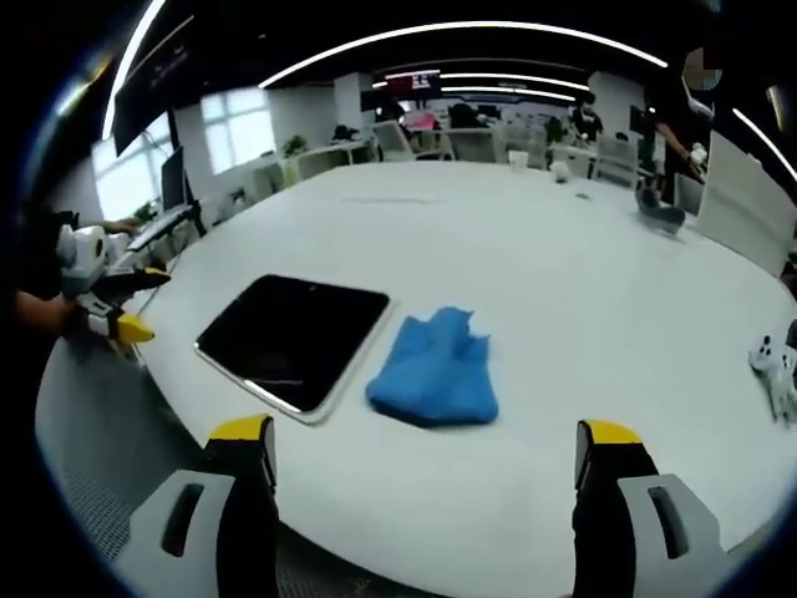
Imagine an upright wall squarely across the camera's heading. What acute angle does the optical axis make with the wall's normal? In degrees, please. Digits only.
38
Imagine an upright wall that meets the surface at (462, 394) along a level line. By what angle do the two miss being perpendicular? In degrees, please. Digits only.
11
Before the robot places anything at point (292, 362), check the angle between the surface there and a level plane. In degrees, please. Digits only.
0
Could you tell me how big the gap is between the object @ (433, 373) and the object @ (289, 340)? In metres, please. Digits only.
0.03
